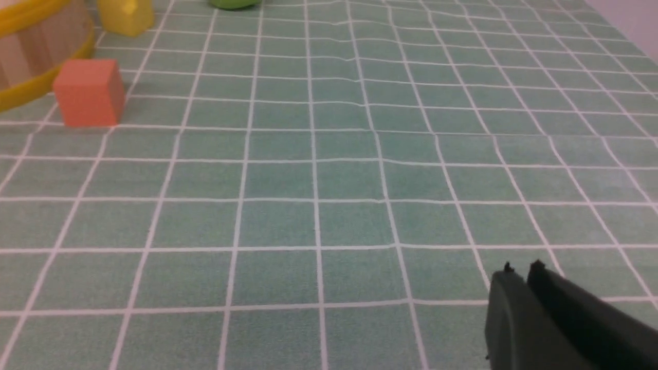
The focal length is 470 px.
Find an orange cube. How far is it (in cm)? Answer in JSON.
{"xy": [88, 85], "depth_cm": 32.2}
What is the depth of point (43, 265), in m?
0.252
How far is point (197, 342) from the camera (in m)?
0.224
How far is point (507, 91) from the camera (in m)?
0.427
